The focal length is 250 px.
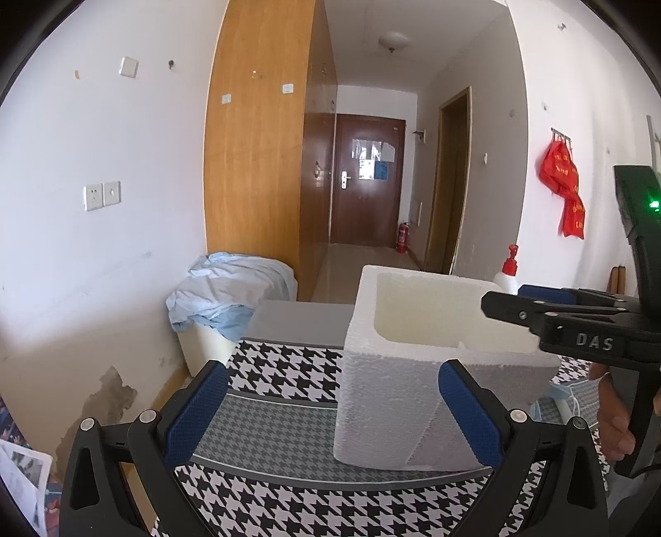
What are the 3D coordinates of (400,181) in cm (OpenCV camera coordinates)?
(102.3, -159.2, 349.8)

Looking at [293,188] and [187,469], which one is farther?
[293,188]

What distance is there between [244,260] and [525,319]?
140.6 cm

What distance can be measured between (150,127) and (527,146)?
6.249 ft

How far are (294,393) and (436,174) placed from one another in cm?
287.2

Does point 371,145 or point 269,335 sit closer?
point 269,335

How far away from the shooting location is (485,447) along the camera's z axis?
6.1cm

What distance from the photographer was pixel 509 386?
145 millimetres

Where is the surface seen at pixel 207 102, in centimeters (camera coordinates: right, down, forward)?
(-72.5, -107.0, 104.8)

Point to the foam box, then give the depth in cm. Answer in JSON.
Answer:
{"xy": [380, 388], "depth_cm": 16.4}

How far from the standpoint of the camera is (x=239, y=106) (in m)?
1.08

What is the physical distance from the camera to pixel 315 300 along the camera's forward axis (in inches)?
86.52

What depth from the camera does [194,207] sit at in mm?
1221

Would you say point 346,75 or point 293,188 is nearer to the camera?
point 293,188

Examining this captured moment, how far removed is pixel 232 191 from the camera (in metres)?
1.29

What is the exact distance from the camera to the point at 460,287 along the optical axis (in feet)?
0.93

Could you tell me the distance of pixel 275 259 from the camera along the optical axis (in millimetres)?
1446

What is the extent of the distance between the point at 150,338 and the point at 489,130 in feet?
7.98
